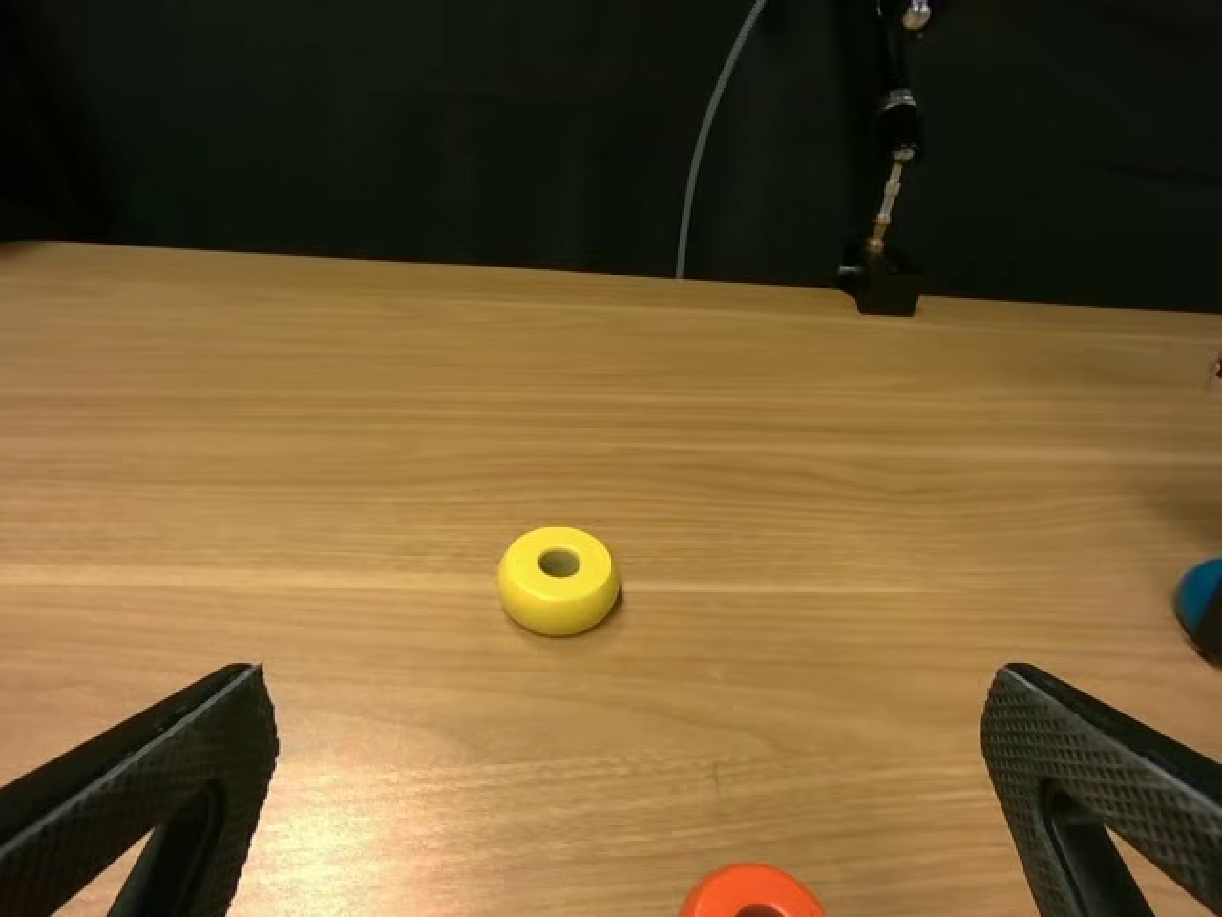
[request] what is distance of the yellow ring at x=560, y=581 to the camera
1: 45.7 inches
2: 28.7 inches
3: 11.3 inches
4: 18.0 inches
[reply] 3
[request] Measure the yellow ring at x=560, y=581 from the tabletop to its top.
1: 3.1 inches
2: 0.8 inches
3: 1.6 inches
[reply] 2
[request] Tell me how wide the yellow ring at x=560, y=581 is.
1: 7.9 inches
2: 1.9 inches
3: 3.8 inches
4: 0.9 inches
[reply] 2
